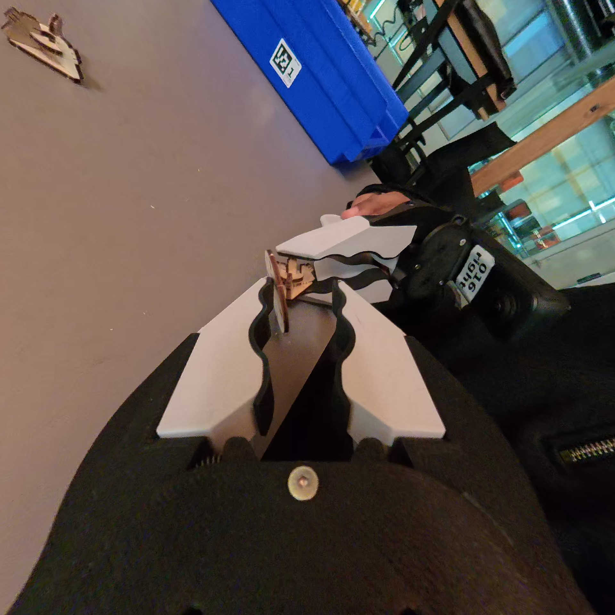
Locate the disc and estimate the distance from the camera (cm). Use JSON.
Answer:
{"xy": [281, 306], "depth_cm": 15.5}

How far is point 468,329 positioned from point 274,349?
22.3 cm

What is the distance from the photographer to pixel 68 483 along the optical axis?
89 millimetres

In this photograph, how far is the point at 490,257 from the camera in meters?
0.193

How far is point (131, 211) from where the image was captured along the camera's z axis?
146 millimetres

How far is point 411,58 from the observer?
1167mm

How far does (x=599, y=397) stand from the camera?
0.166 meters

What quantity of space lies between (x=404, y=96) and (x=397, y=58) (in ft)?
14.190

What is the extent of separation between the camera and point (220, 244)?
17.9cm

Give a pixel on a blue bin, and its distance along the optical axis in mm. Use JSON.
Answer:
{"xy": [316, 76], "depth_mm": 329}

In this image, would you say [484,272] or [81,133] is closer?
[81,133]

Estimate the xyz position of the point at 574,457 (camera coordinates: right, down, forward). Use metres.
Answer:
(0.156, 0.087, 0.151)

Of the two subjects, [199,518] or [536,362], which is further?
[536,362]

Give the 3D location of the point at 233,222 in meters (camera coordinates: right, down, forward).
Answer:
(-0.056, -0.065, 0.197)

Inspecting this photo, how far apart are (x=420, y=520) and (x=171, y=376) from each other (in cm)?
7.1

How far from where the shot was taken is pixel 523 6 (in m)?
4.017

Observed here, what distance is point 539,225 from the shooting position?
433.3cm

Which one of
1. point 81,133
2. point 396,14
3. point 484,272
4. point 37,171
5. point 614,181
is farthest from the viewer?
point 396,14

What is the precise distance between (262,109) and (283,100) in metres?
0.078
